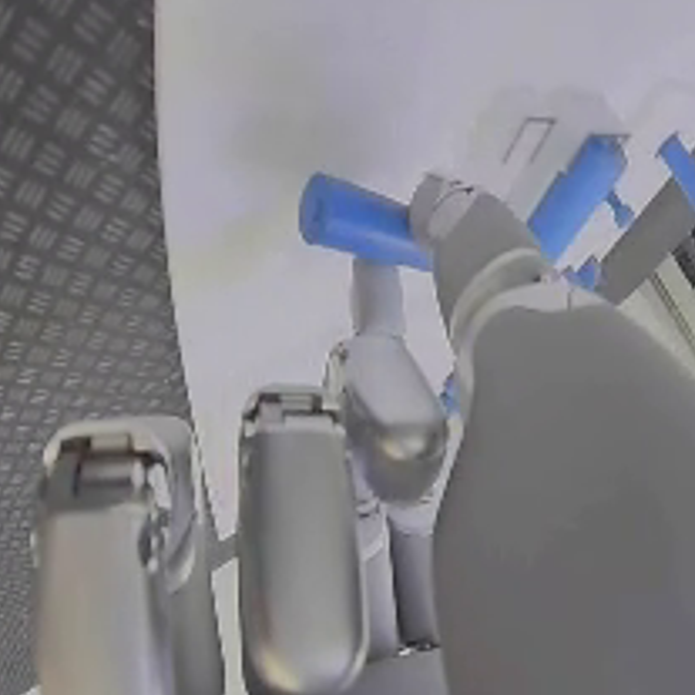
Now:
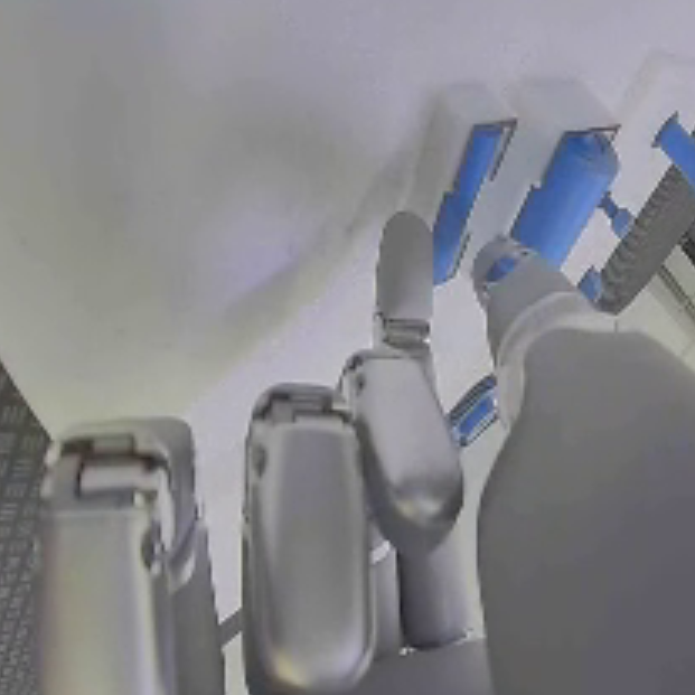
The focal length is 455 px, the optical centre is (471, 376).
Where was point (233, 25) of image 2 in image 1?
[385, 21]
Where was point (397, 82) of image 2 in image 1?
[476, 79]
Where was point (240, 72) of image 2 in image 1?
[381, 53]
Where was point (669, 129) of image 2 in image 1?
[671, 144]
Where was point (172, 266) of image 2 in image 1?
[300, 182]
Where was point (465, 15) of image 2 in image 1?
[527, 39]
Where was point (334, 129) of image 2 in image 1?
[428, 105]
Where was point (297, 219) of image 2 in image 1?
[389, 166]
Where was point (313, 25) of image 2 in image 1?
[433, 31]
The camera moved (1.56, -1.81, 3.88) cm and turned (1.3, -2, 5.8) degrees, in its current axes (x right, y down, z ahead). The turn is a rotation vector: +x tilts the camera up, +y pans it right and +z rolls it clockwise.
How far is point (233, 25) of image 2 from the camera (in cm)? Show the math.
In image 1: (385, 21)
Lens distortion: too large to triangulate
Depth by eye: about 6.2 cm
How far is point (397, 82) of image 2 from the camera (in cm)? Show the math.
In image 1: (476, 79)
Lens distortion: too large to triangulate
Depth by eye: about 9.7 cm
